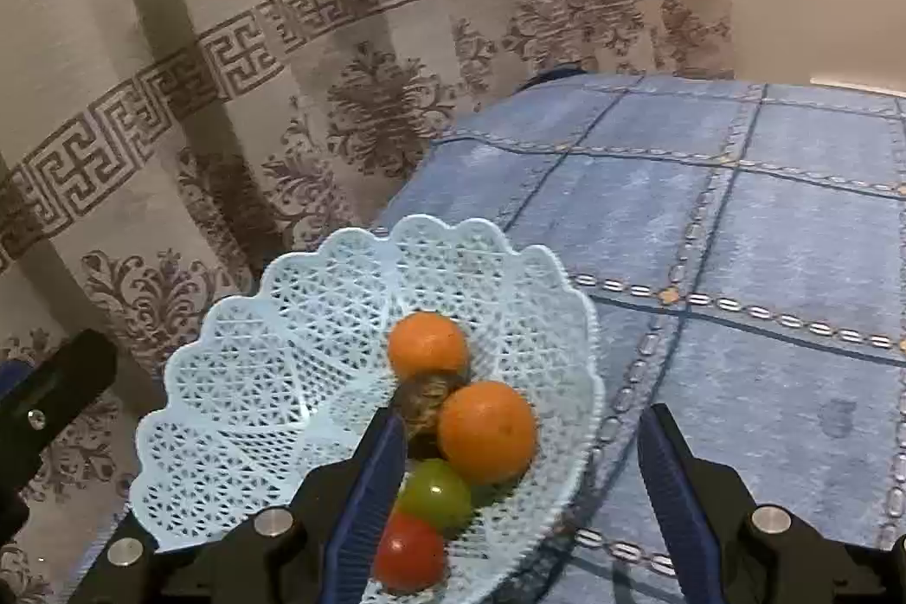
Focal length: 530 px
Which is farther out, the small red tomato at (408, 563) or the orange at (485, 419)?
the orange
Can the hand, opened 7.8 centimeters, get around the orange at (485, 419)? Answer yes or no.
yes
